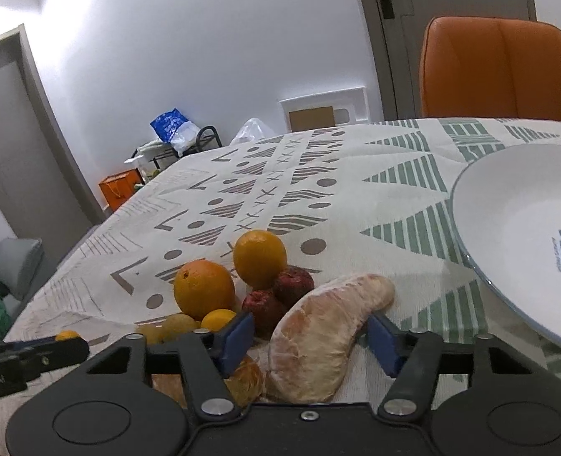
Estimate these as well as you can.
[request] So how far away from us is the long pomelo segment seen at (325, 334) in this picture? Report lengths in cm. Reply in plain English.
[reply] Looking through the camera, the long pomelo segment seen at (325, 334) is about 14.9 cm away.
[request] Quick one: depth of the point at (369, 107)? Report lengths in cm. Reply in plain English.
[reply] The distance from the camera to the point at (369, 107) is 148.9 cm.
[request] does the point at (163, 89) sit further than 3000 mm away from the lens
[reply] No
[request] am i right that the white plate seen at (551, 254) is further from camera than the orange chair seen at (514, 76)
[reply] No
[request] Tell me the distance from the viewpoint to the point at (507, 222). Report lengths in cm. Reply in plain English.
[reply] The range from the camera to the point at (507, 222) is 17.3 cm.
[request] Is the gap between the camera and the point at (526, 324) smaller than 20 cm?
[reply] Yes
